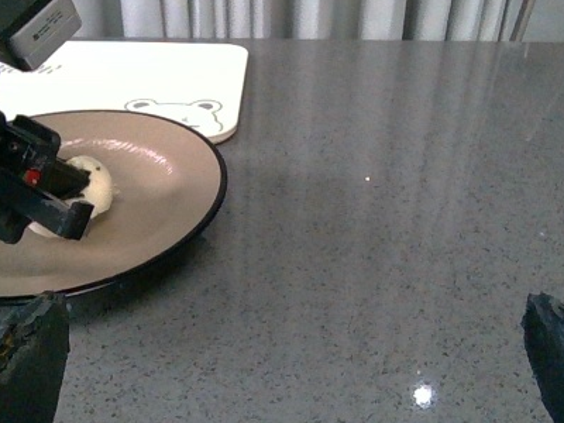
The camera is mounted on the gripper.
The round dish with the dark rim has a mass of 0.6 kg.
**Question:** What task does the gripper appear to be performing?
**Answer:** Picking up or placing a pale item

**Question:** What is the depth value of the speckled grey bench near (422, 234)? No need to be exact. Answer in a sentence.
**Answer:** From where the picture was taken, the speckled grey bench near (422, 234) is about 40 cm away.

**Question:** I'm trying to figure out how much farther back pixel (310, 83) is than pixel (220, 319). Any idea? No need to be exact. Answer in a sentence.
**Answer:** From the camera, pixel (310, 83) is more distant than pixel (220, 319) by 32 cm.

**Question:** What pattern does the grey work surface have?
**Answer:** Fine dark speckles

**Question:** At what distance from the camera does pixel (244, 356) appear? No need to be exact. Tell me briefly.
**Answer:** Measured from the camera, pixel (244, 356) is 30 cm away.

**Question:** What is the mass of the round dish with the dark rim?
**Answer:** 0.6 kg

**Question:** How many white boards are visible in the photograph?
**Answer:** There is one white board.

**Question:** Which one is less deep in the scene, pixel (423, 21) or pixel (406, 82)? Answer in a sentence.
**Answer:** Between pixel (423, 21) and pixel (406, 82), the lens is nearest to pixel (406, 82).

